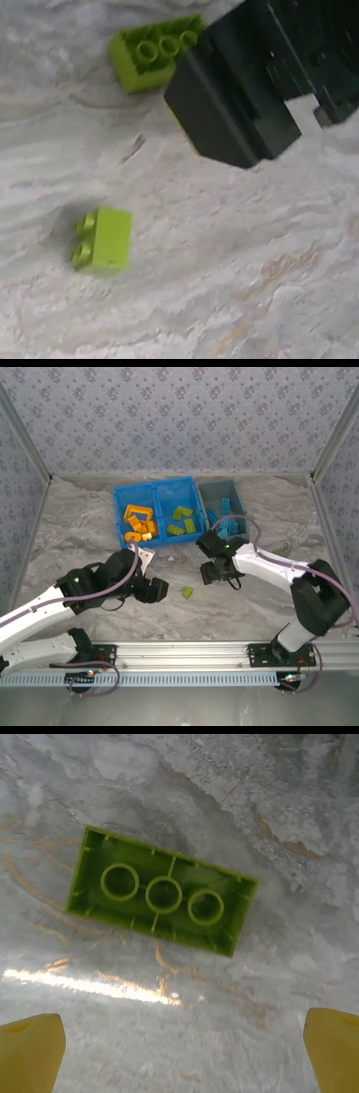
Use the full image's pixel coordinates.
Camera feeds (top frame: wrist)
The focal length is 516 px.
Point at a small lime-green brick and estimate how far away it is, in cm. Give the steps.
Location: (101, 237)
Endpoints: (98, 272), (106, 207)
Size in pixels = sqrt((106 - 98)^2 + (272 - 207)^2) = 65 px
Actual size ≈ 3.4 cm
Distance from the camera = focal length * actual size / size in pixels = 516 * 3.4 / 65 = 27.0 cm
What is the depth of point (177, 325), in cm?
30.5
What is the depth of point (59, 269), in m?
0.29
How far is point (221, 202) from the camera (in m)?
0.33
